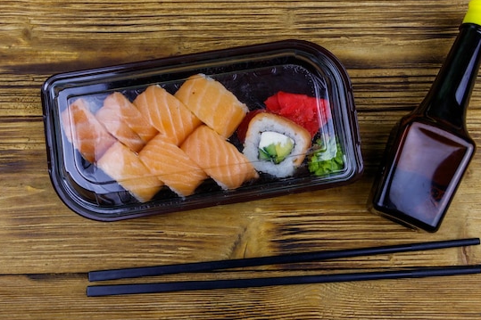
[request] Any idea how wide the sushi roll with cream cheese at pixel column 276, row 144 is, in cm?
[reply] Approx. 3.6 cm.
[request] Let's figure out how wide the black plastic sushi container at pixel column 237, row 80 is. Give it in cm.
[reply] Approx. 8.5 cm.
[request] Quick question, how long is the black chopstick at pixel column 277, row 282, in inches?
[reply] Approx. 9.3 in.
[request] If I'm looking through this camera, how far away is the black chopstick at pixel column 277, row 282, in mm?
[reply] Approx. 451 mm.
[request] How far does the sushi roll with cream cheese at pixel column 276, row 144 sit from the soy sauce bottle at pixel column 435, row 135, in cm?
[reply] Approx. 8.7 cm.
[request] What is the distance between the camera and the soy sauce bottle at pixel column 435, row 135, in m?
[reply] Approx. 0.410 m.
